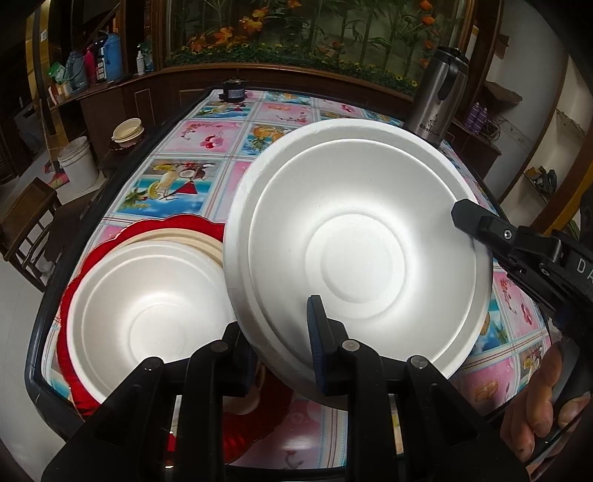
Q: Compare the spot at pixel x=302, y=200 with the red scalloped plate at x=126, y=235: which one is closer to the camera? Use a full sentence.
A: When the spot at pixel x=302, y=200 and the red scalloped plate at x=126, y=235 are compared by distance to the camera, the closer is the spot at pixel x=302, y=200.
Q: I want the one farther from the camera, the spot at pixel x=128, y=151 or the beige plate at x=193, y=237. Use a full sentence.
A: Of the pair the spot at pixel x=128, y=151 and the beige plate at x=193, y=237, the one farther out is the spot at pixel x=128, y=151.
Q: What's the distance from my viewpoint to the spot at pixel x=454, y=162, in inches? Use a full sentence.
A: The range from the camera to the spot at pixel x=454, y=162 is 19.4 inches.
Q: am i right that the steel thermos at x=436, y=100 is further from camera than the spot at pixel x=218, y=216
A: yes
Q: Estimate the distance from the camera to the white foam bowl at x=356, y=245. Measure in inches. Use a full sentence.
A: The distance between the lens and the white foam bowl at x=356, y=245 is 5.8 inches.
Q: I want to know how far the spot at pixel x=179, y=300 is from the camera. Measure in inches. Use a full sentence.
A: The photo places the spot at pixel x=179, y=300 at a depth of 6.2 inches.
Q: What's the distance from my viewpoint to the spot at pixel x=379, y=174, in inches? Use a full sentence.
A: The spot at pixel x=379, y=174 lies at roughly 5.3 inches from the camera.
